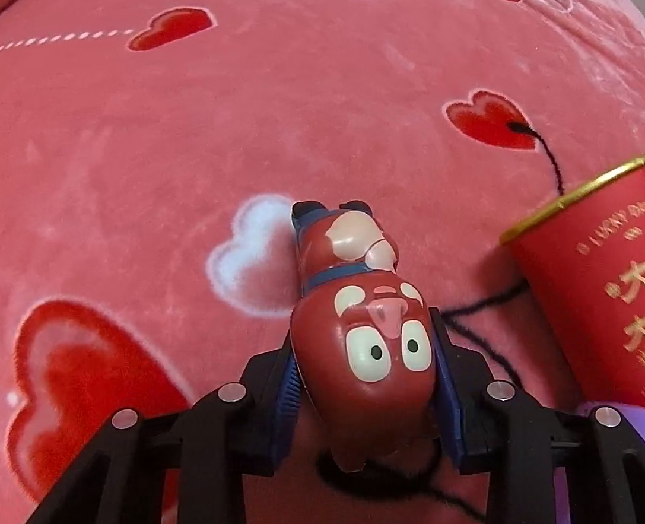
Checking: how far is the pink heart-print blanket at x=247, y=97 from the surface at x=287, y=21? (Unit: centimeters) No need to be exact. Answer in JSON.
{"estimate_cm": 8}
Which sits closer to the camera, the pink heart-print blanket at x=247, y=97 or the surface at x=453, y=266, in this frame? Answer in JSON.
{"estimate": "surface at x=453, y=266"}
Can you tell me whether the surface at x=94, y=320 or the surface at x=527, y=109 is closer to the camera? Answer in JSON.
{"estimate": "surface at x=94, y=320"}
Find out if the surface at x=609, y=213 is farther than 3.4 centimetres from the camera
Answer in JSON.
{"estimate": true}
